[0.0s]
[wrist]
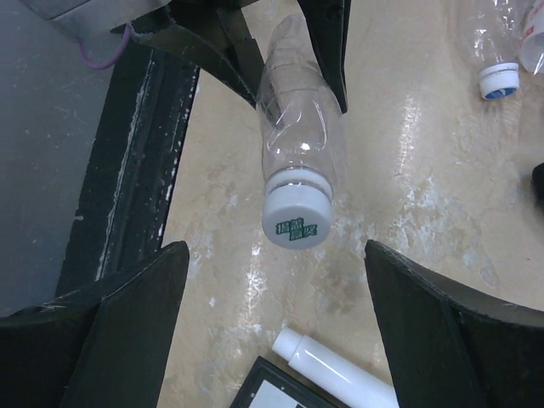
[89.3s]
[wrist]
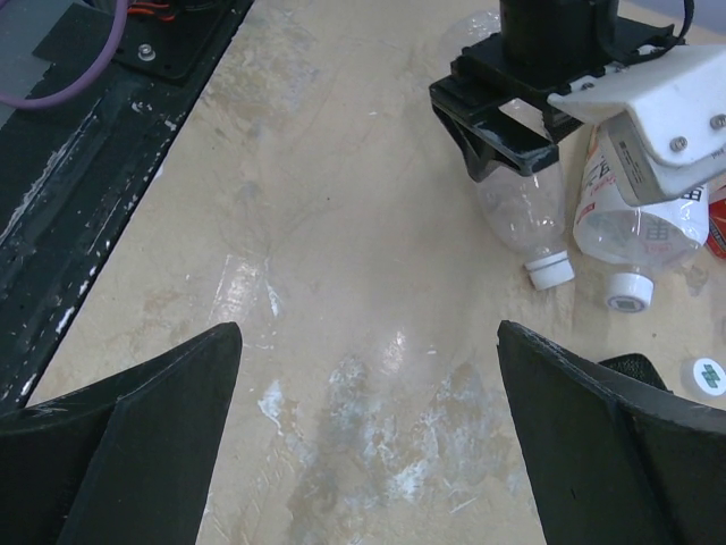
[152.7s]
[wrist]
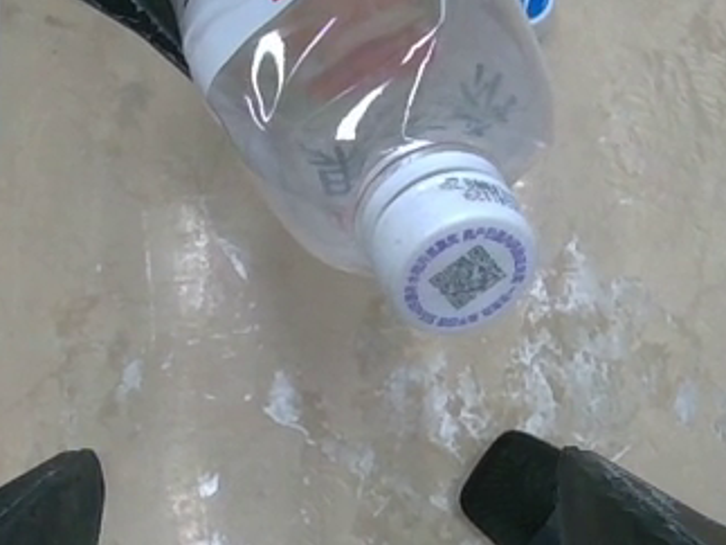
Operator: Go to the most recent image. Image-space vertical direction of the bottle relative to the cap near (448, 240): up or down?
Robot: up
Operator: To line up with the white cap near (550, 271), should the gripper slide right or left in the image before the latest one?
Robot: right
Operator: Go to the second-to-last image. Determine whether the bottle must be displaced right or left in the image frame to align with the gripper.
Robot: left
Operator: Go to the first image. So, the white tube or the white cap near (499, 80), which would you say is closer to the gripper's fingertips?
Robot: white tube
